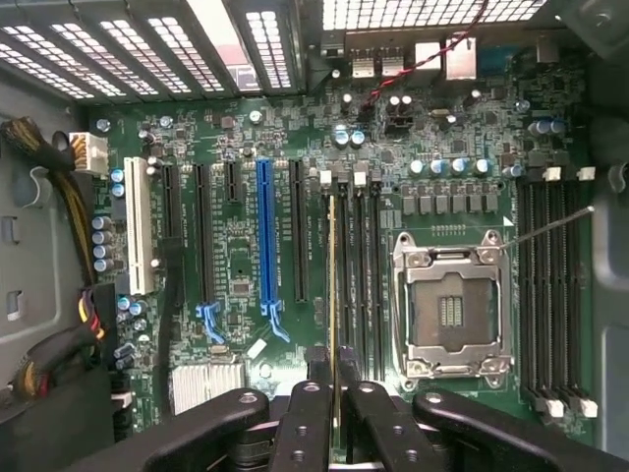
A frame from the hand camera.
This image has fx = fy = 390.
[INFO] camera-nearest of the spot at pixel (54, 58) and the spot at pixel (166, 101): The spot at pixel (54, 58).
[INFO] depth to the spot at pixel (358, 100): 24.9 cm.
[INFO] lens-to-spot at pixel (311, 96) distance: 25.2 cm.
